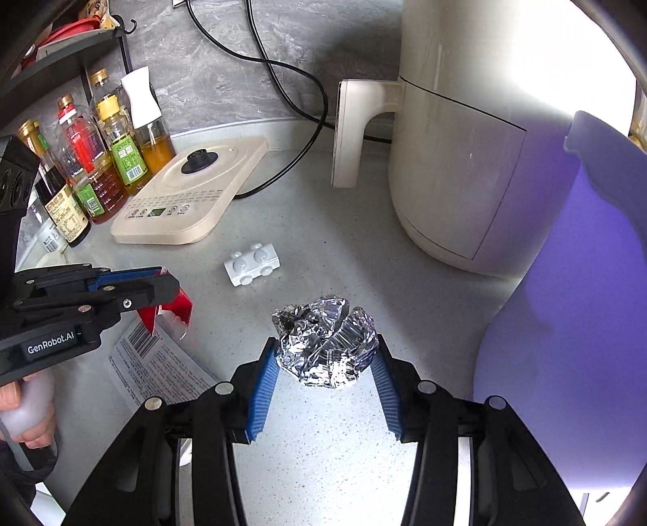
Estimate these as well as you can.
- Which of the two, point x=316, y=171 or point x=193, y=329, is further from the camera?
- Point x=316, y=171 is further.
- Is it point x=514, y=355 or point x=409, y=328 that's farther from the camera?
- Point x=409, y=328, I'd say.
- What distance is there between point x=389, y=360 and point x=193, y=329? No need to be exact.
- About 153 millimeters.
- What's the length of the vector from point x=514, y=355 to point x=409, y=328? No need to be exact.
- I'd say 84 millimeters.
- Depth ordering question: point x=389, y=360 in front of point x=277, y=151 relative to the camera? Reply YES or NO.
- YES.
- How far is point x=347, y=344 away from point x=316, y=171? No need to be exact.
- Best guess: 264 millimeters.
